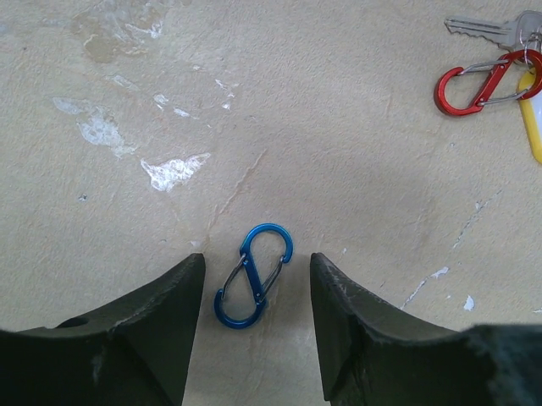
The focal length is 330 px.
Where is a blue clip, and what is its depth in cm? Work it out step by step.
Location: (260, 289)
Edges: (227, 326), (279, 226)
Apparent size = √((279 − 227)² + (326 − 226)²) = 113 px
Real size ≈ 5.3 cm
Distance = focal length × real size / apparent size = 330 × 5.3 / 113 = 15.5 cm
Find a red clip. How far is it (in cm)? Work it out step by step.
Location: (501, 65)
Edges: (484, 63), (495, 102)
Apparent size = √((495 − 484)² + (102 − 63)²) = 41 px
Real size ≈ 1.9 cm
Distance = focal length × real size / apparent size = 330 × 1.9 / 41 = 15.3 cm
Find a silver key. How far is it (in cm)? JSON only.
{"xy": [511, 34], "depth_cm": 15.4}
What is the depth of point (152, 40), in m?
0.147
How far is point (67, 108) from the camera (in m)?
0.146
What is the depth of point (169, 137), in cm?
14.9
